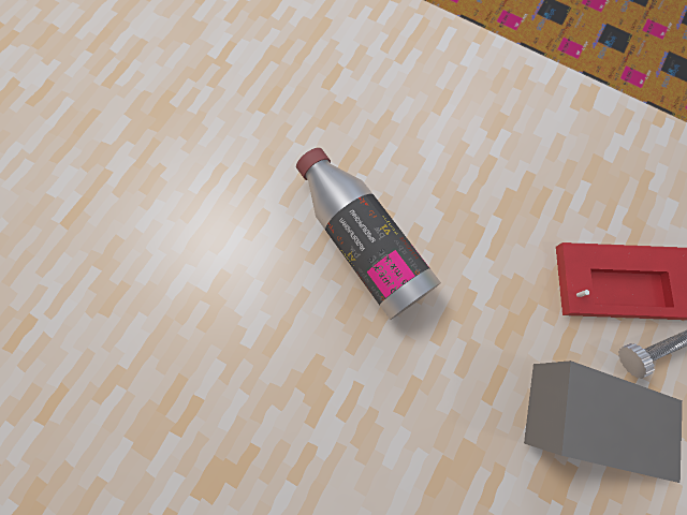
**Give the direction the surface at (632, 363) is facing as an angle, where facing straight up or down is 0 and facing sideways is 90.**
90 deg

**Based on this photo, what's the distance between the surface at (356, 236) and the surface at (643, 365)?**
26.1 centimeters

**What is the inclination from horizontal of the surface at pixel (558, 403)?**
90 deg

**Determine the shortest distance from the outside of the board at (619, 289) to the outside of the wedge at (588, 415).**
5.0 centimeters

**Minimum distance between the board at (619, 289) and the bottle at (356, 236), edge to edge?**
11.9 centimeters

